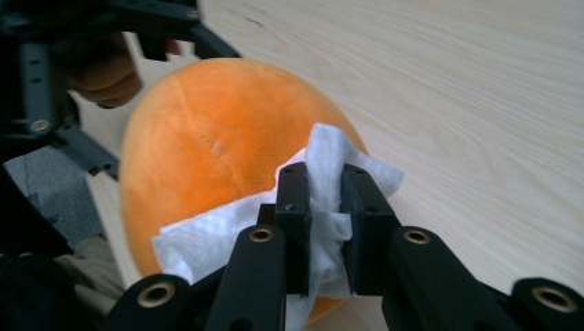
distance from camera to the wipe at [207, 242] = 85mm
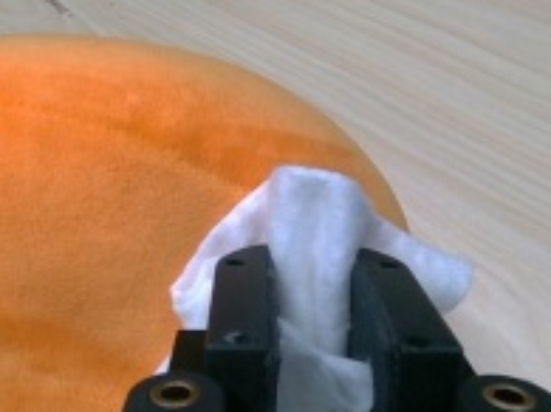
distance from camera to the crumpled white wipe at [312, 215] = 112mm
